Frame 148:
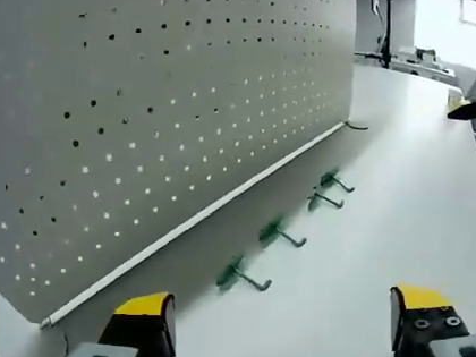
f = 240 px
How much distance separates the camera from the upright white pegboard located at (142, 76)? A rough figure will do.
roughly 194 mm
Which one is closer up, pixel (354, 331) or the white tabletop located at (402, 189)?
pixel (354, 331)
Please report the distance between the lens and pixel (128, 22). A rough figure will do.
roughly 161 mm
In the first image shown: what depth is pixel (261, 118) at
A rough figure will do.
roughly 326 mm
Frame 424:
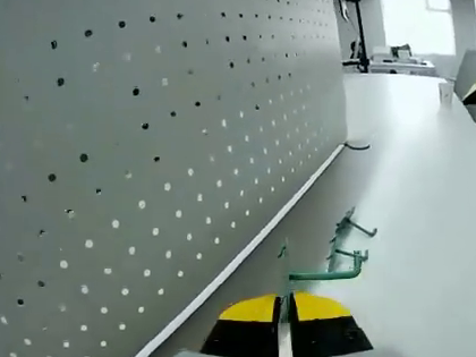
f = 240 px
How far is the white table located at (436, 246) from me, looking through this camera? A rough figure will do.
roughly 195 mm
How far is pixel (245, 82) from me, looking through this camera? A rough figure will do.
roughly 232 mm
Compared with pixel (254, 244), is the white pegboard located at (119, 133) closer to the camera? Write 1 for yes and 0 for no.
1
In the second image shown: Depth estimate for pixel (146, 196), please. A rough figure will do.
roughly 175 mm
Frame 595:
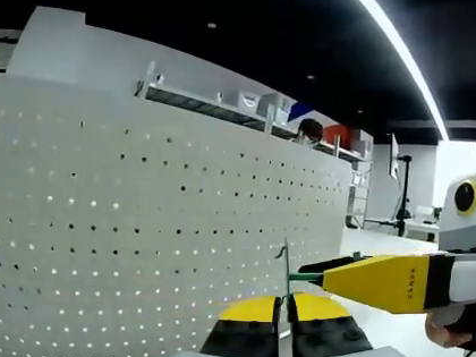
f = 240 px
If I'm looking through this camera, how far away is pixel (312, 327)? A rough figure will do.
roughly 68 mm
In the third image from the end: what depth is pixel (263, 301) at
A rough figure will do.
roughly 203 mm
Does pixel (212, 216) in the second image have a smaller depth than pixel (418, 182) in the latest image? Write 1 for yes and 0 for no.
1
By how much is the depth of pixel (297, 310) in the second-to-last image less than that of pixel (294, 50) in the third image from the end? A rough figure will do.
237 mm
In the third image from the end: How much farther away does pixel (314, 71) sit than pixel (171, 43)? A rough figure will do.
roughly 173 mm
